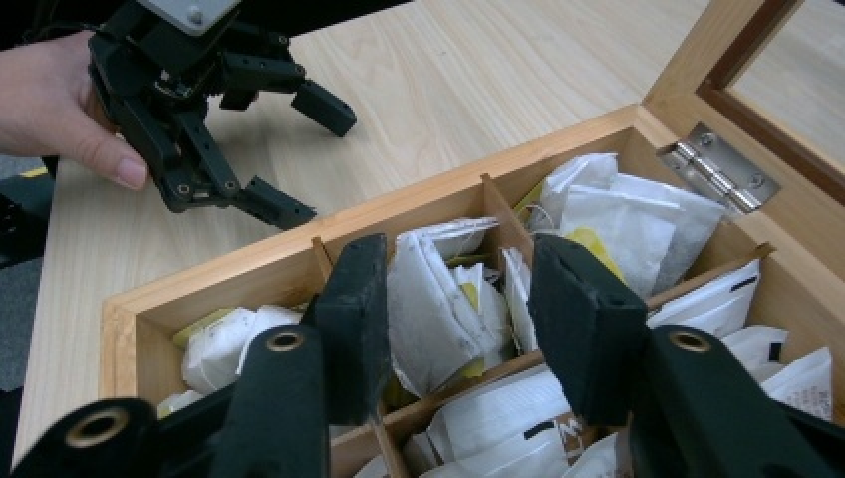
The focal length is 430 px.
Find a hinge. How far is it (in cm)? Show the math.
Location: (716, 172)
Edges: (682, 142), (759, 206)
Size in pixels = √((759 − 682)² + (206 − 142)²) = 100 px
True size ≈ 3.6 cm
Distance from the camera = focal length × true size ÷ size in pixels = 430 × 3.6 ÷ 100 = 15.5 cm
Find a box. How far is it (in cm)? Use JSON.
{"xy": [274, 273], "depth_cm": 16.3}
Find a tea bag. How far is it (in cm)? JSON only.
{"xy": [445, 339], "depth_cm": 12.1}
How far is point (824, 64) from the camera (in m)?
0.30
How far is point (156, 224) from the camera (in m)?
0.27
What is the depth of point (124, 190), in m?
0.29
